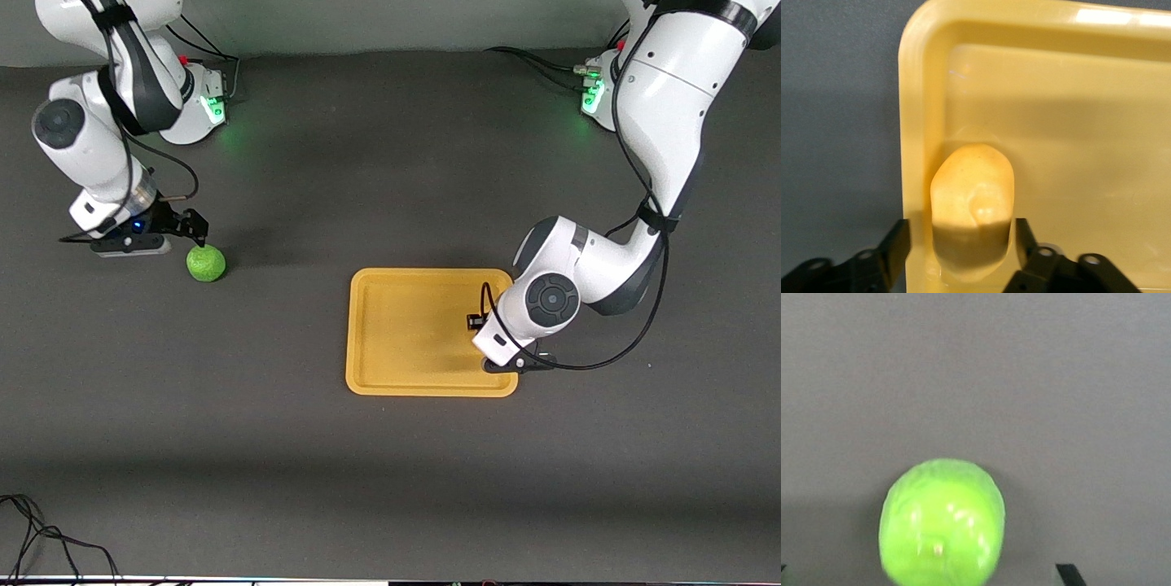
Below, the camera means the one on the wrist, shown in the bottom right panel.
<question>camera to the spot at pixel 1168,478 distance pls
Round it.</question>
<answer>30 centimeters</answer>
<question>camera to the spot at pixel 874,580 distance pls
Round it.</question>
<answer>30 centimeters</answer>
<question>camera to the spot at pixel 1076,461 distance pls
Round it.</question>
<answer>29 centimeters</answer>
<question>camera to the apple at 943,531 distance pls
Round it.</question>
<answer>23 centimeters</answer>
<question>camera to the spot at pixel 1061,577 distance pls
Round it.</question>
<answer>14 centimeters</answer>
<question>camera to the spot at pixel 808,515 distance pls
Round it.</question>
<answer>29 centimeters</answer>
